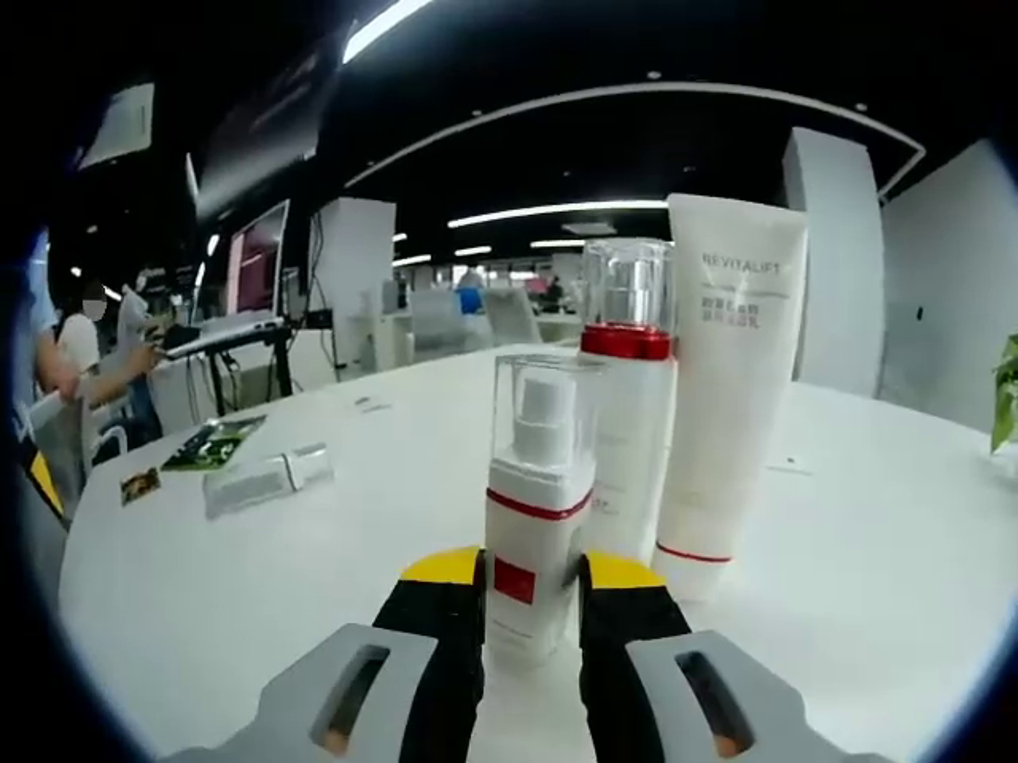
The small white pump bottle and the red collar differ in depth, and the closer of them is the small white pump bottle.
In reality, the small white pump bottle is 1.2 inches wide.
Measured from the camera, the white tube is 4.3 inches away.
